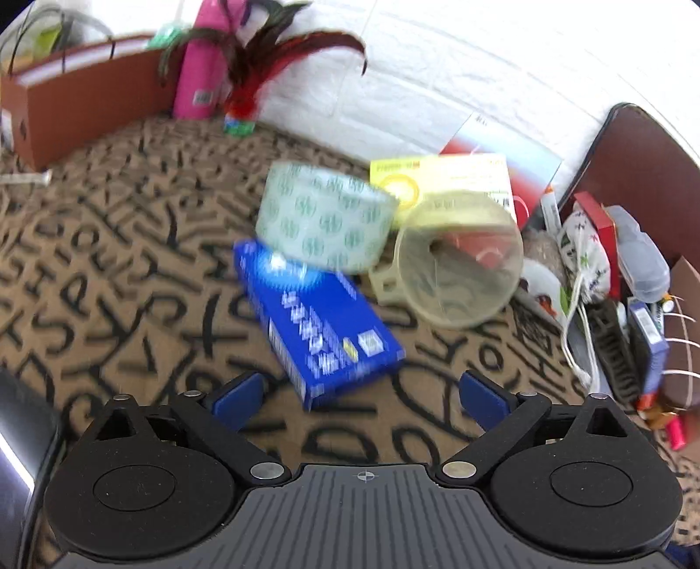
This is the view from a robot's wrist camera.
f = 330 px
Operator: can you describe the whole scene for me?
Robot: a black gripper with blue pads reaches over a brown cloth covered in black letters. in front of it are a blue box, a roll with a pale green pattern and a cloudy plastic cup-like piece, with a yellow and white box behind them. more clutter sits along the right side, and a pink bottle and some dark and red feathers are at the back by a white brick wall.
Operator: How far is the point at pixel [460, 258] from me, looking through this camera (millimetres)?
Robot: around 235 mm
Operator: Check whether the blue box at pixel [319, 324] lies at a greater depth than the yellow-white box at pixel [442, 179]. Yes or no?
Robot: no
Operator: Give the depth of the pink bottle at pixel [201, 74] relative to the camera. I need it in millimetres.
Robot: around 317 mm
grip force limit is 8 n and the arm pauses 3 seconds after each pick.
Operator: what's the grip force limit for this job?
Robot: 8 n
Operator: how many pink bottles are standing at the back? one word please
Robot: one
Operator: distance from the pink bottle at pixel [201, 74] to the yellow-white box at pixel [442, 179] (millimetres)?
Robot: around 346 mm
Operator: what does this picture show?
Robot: a gripper's view of assorted household bits and packages on a cloth printed with letters, up against a white wall.
